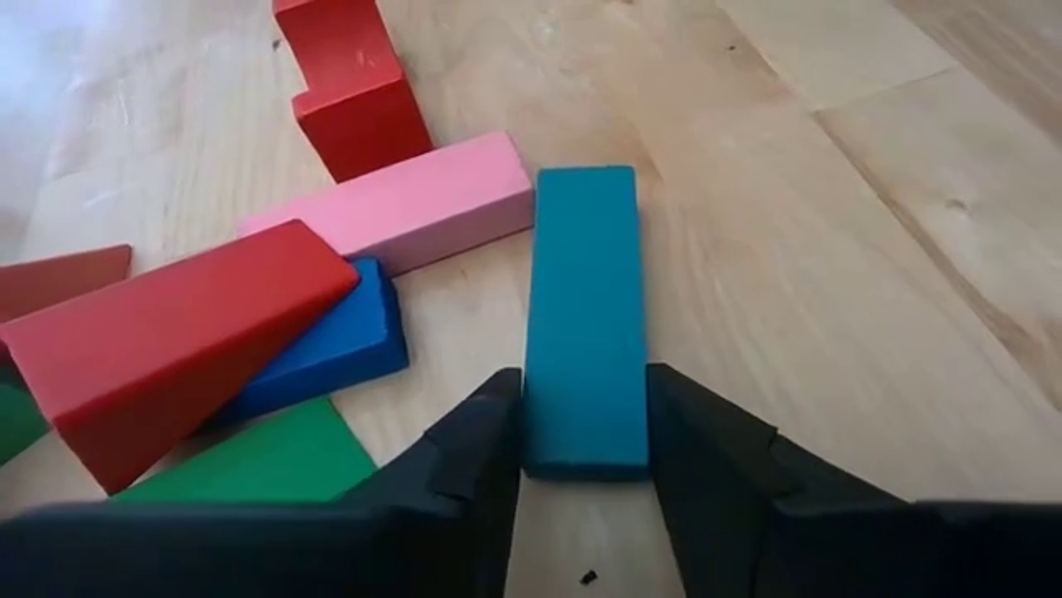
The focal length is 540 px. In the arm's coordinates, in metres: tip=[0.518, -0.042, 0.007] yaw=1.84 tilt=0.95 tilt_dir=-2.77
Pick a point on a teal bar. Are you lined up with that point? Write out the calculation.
Teal bar: pixel (584, 379)
Spot straight below the gripper: (585, 398)
Gap right in the image ~ 0.000 m
Gap up in the image ~ 0.001 m
Image right, in the arm's axes = (cos(yaw), sin(yaw)) = (cos(1.84), sin(1.84)) = (-0.266, 0.964)
Image up, in the arm's axes = (-sin(yaw), cos(yaw)) = (-0.964, -0.266)
Move = gap right * image right + gap up * image up = 0.000 * (-0.266, 0.964) + 0.001 * (-0.964, -0.266) = (-0.001, 0.000) m
Target = tip + move = (0.518, -0.042) + (-0.001, 0.000) = (0.517, -0.042) m
Length of the move = sqrt((-0.001)**2 + 0.000**2) = 0.001 m
Lined up (within 0.02 m)? 0.001 < 0.02, so yes
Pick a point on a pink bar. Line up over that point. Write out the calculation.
Pink bar: pixel (443, 201)
Spot straight below the gripper: (585, 398)
Gap right in the image ~ -0.031 m
Gap up in the image ~ 0.049 m
Image right, in the arm's axes = (cos(yaw), sin(yaw)) = (cos(1.84), sin(1.84)) = (-0.266, 0.964)
Image up, in the arm's axes = (-sin(yaw), cos(yaw)) = (-0.964, -0.266)
Move = gap right * image right + gap up * image up = -0.031 * (-0.266, 0.964) + 0.049 * (-0.964, -0.266) = (-0.039, -0.043) m
Target = tip + move = (0.518, -0.042) + (-0.039, -0.043) = (0.479, -0.085) m
Length of the move = sqrt((-0.039)**2 + (-0.043)**2) = 0.058 m
Lined up before the move (within 0.02 m)? 0.058 >= 0.02, so no
